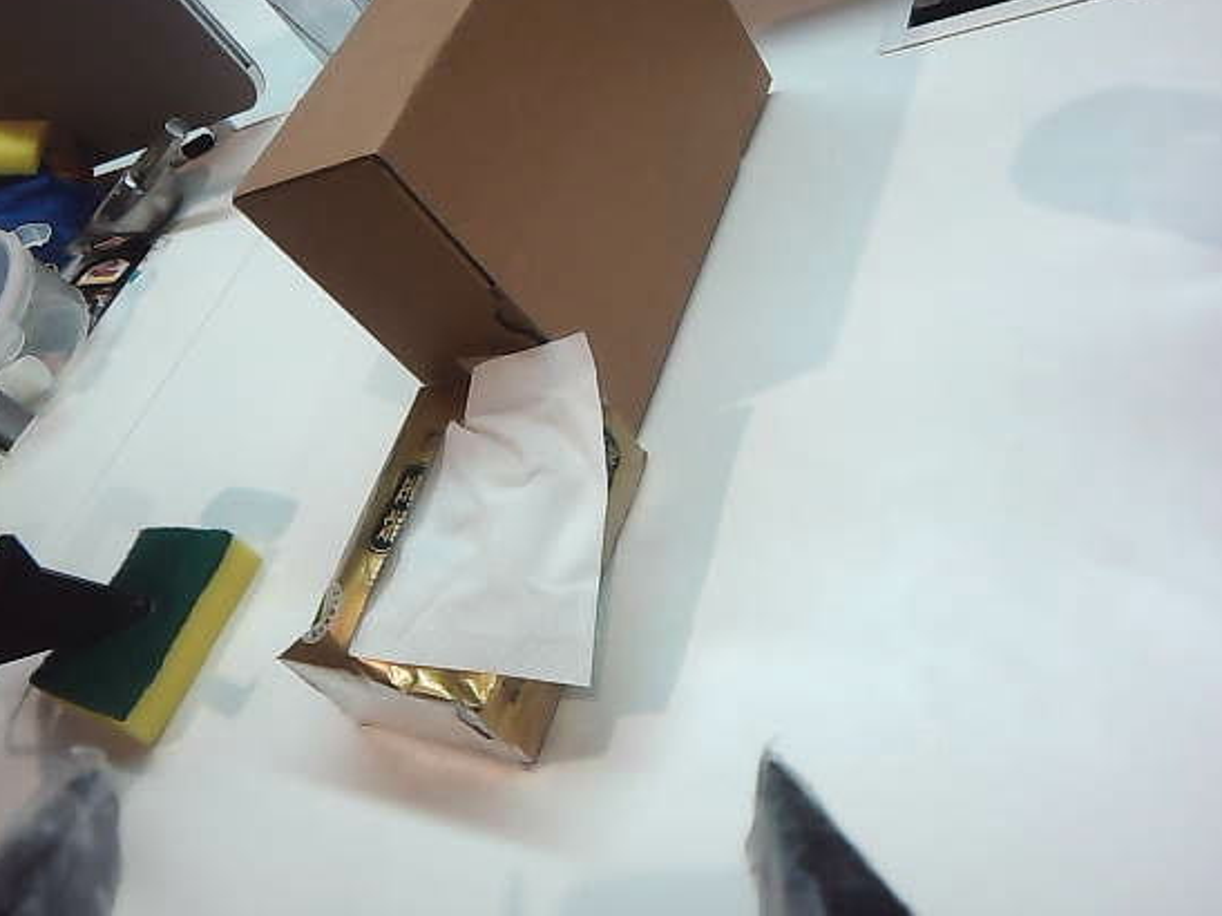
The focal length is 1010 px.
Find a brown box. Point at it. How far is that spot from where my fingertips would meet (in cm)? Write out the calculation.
Where the fingertips would meet: at (440, 772), depth: about 9.6 cm
Brown box: at (501, 177), depth: about 37.7 cm
Ahead = object depth - fingertip depth = 37.7 - 9.6 = 28.1 cm
Right of the fingertips: about -0.4 cm
Down from the fingertips: about -11.1 cm
Total distance = sqrt(ahead^2 + right^2 + down^2) = sqrt(28.1^2 + (-0.4)^2 + (-11.1)^2) = 30.2 cm
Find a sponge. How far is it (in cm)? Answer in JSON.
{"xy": [128, 680], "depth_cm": 48.3}
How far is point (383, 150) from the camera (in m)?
0.337
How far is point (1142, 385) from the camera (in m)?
0.328
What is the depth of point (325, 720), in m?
0.438
